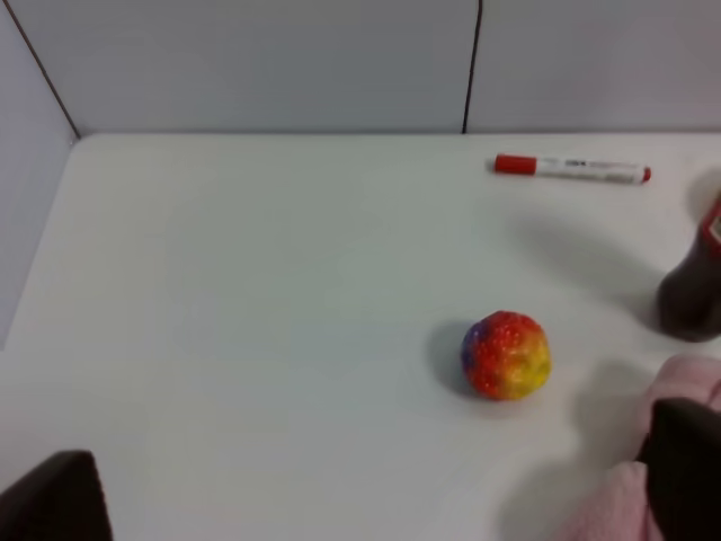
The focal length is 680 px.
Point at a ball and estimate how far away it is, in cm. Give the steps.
Location: (506, 354)
Endpoints: (498, 311), (512, 399)
Size in the image = √((512 - 498)² + (399 - 311)²) = 89 px
Physical size ≈ 6.3 cm
Depth = focal length × physical size / size in the image = 680 × 6.3 / 89 = 48.1 cm
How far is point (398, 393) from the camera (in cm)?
53.0
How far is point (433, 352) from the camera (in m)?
0.550
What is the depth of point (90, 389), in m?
0.538
